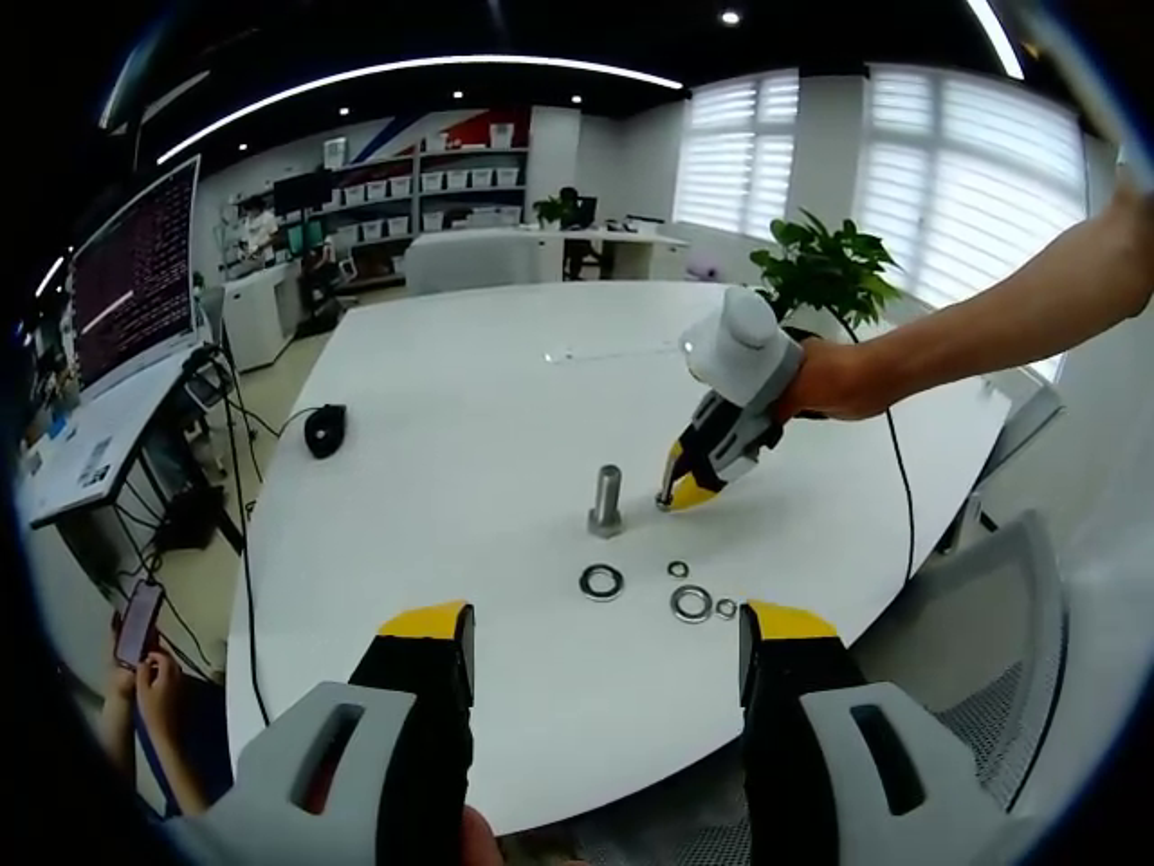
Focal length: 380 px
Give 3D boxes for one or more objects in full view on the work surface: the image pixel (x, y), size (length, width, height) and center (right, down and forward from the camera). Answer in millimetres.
1. silver metal bolt: [604, 520], [28, 17, 67], [25, 63, 325] mm

